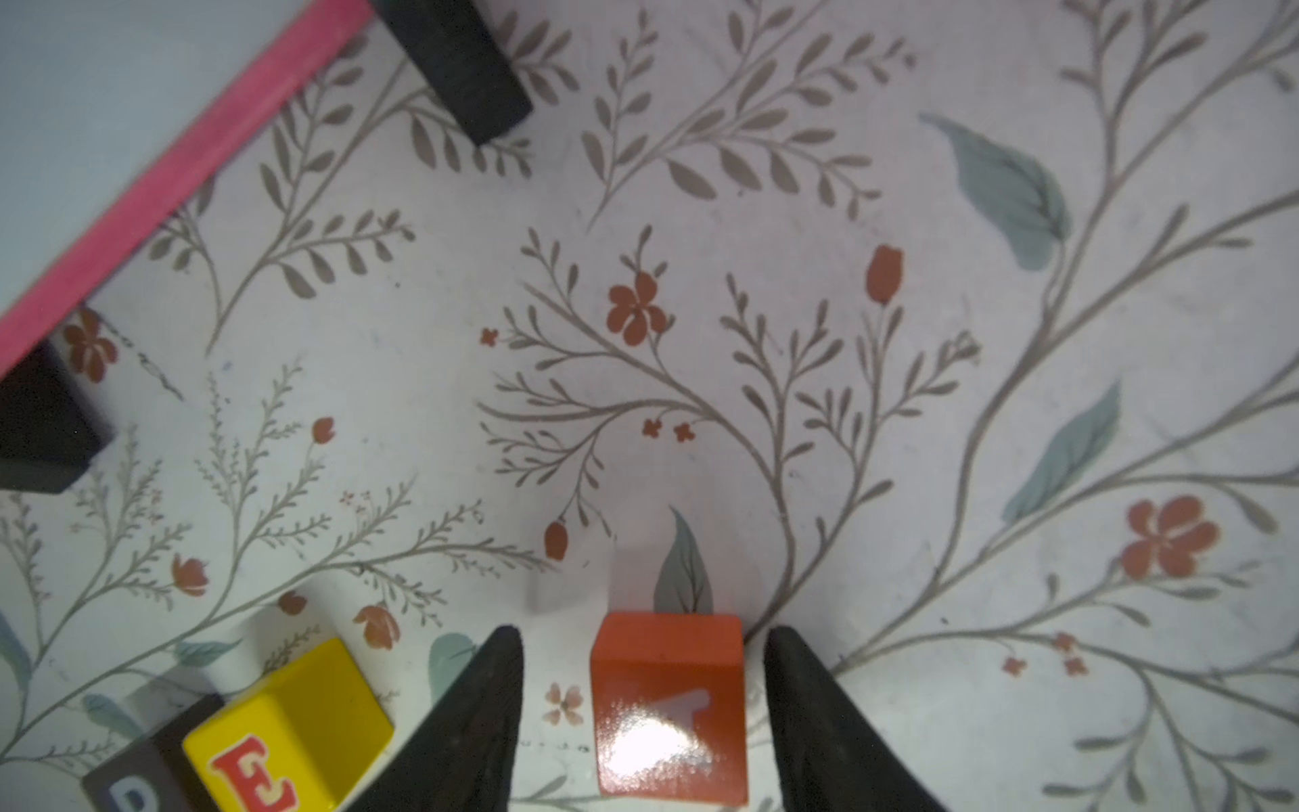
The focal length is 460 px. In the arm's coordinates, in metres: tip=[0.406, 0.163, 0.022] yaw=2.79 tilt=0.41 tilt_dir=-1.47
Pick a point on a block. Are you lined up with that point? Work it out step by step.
Block: pixel (667, 702)
Going straight down, the gripper lands at: (646, 660)
Gap right in the image ≈ 0.006 m
Gap up in the image ≈ -0.002 m
Image right, in the arm's axes = (cos(yaw), sin(yaw)) = (cos(2.79), sin(2.79)) = (-0.939, 0.344)
Image up, in the arm's axes = (-sin(yaw), cos(yaw)) = (-0.344, -0.939)
Move = gap right × image right + gap up × image up = 0.006 × (-0.939, 0.344) + (-0.002) × (-0.344, -0.939) = (-0.005, 0.004) m
Goal = tip + move = (0.406, 0.163) + (-0.005, 0.004) = (0.401, 0.167) m
Length of the move = √((-0.005)² + 0.004²) = 0.006 m
Lined up (within 0.02 m)? 0.006 < 0.02, so yes
